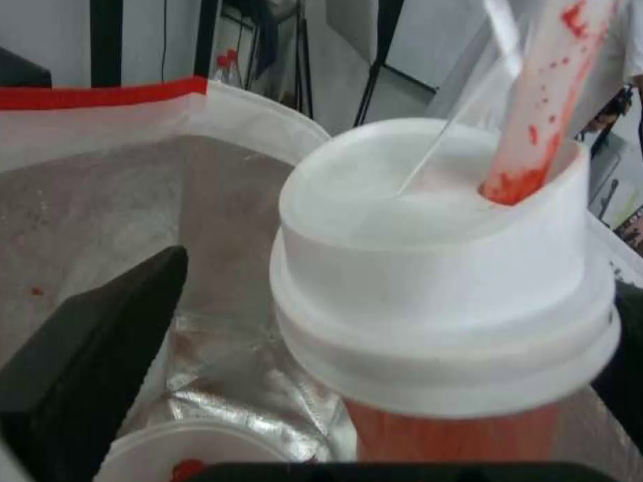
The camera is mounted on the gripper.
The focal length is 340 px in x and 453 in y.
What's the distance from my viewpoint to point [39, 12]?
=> Roughly 0.62 m
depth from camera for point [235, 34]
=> Roughly 1.42 m
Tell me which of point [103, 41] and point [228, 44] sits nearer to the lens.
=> Point [103, 41]
